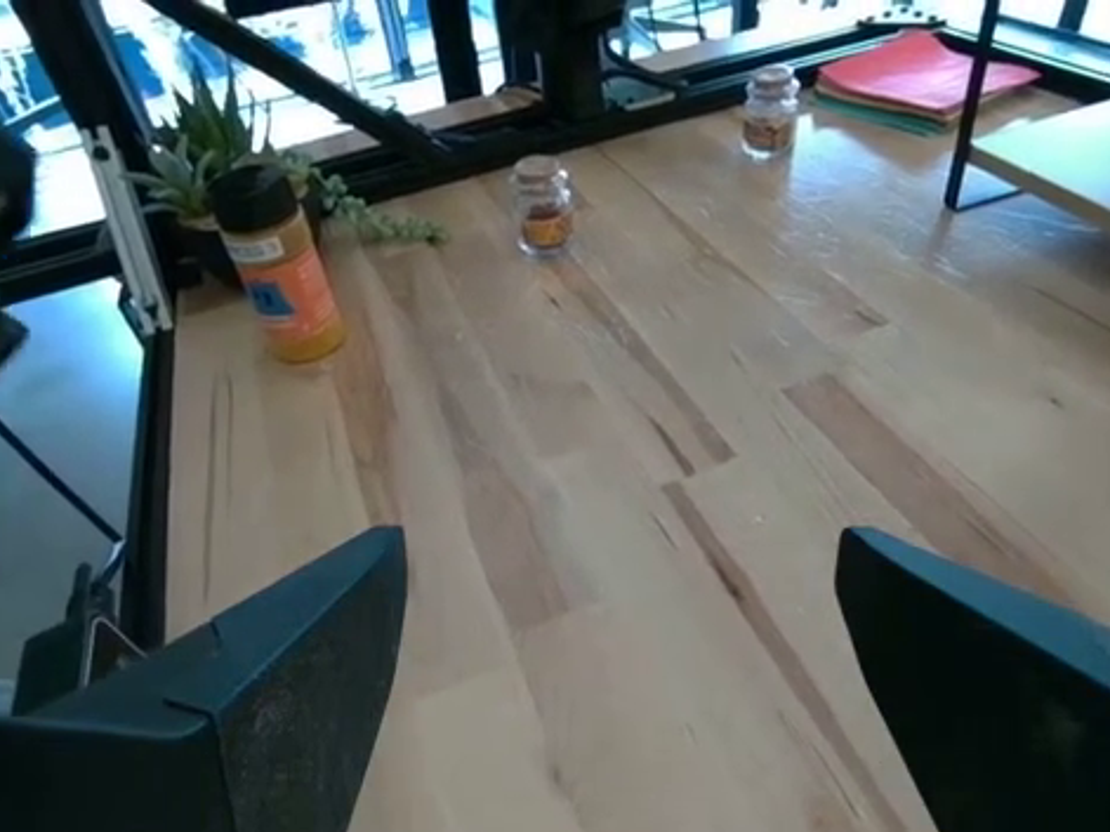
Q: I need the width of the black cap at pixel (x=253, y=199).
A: 43mm.
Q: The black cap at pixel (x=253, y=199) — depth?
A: 412mm.
